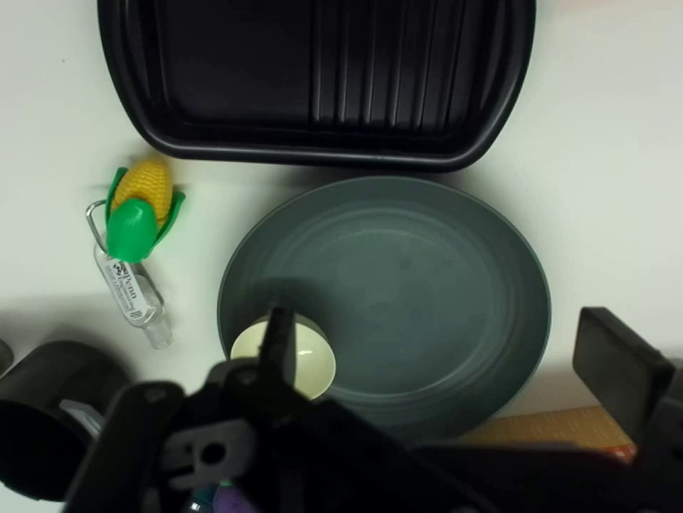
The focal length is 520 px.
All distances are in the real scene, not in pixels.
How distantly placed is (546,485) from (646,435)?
0.066 ft

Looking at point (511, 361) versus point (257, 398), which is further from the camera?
point (511, 361)

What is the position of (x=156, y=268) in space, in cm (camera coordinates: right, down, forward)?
(-15.1, 1.0, 42.2)

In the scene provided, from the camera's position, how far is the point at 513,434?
46.3cm

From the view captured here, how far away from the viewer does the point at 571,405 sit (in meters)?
0.472

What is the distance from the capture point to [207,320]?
44.4 cm

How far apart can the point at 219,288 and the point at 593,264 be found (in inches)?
11.28

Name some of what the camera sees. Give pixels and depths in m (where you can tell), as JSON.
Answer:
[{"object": "small clear bottle", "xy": [150, 313]}, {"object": "black pot", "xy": [54, 381], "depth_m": 0.397}, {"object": "dark plate", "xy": [415, 286], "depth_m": 0.418}]

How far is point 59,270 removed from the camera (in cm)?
42.6

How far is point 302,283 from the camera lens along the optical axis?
421 mm

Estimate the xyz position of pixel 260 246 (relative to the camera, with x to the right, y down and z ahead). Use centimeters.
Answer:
(-6.2, -0.8, 39.7)

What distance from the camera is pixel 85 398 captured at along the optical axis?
39.9cm

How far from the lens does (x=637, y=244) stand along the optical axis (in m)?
0.397

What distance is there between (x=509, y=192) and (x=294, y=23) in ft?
0.622

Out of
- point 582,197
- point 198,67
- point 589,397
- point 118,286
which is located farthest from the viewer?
point 589,397

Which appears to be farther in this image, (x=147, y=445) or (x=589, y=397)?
(x=589, y=397)

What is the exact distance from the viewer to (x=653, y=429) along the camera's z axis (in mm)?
92

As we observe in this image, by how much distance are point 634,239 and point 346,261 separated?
216 millimetres
